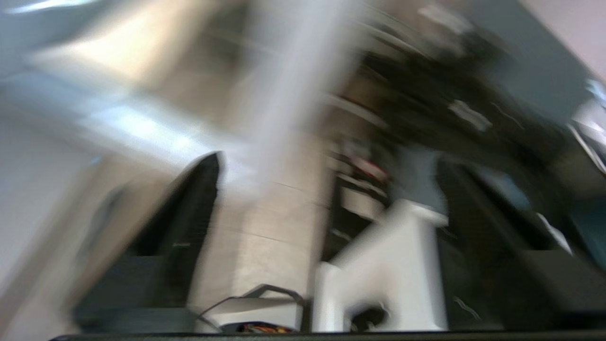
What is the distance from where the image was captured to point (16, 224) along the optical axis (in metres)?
0.341

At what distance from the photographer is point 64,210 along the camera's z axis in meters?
0.377

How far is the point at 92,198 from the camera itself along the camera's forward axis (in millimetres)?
423

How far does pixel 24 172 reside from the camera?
1.237 ft

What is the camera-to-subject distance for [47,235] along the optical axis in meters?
0.349

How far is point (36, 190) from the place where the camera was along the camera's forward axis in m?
0.369

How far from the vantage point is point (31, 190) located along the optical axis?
0.367 m
